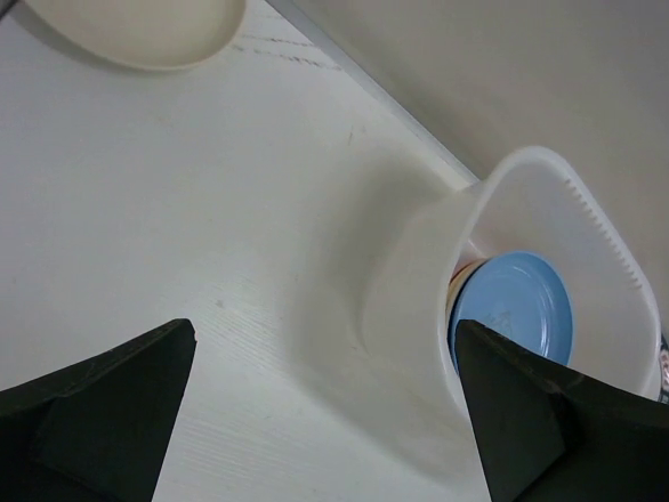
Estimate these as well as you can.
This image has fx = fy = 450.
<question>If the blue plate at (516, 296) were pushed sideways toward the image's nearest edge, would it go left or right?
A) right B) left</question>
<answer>A</answer>
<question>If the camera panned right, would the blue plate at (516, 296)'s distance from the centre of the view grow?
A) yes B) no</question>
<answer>B</answer>
